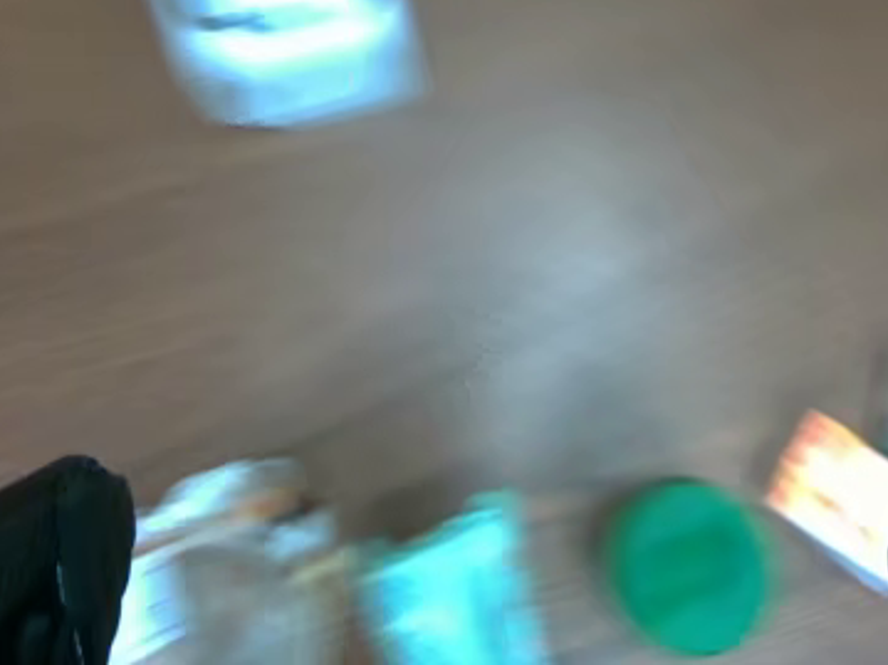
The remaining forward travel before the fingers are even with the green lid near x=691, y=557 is 0.15 metres.
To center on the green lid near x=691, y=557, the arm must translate right.
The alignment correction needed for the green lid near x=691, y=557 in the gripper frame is 0.07 metres to the right and 0.18 metres down.
